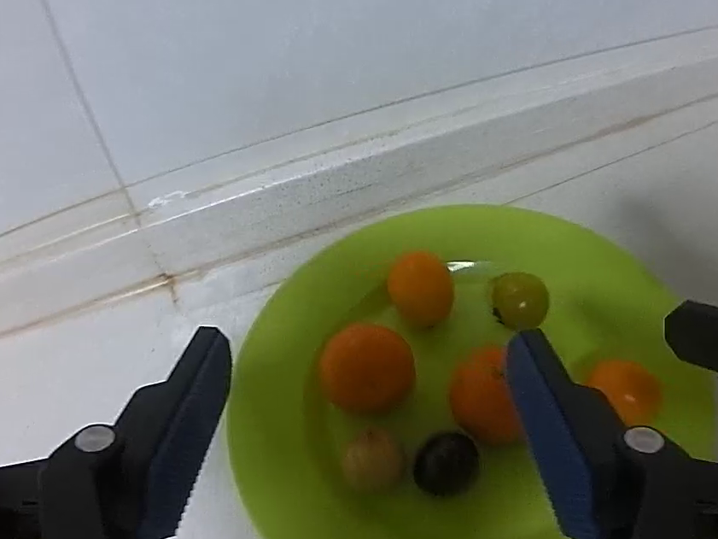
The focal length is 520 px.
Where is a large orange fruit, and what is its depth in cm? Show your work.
Pixel: (367, 372)
Edge pixels: (318, 368), (414, 368)
Apparent size = 414 - 318 = 96 px
Actual size ~ 3.9 cm
Distance from the camera = focal length * actual size / apparent size = 520 * 3.9 / 96 = 21.1 cm
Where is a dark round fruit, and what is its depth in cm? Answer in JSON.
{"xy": [448, 460], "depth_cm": 18.0}
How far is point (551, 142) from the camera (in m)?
0.340
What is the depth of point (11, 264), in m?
0.252
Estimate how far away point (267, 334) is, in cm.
23.8
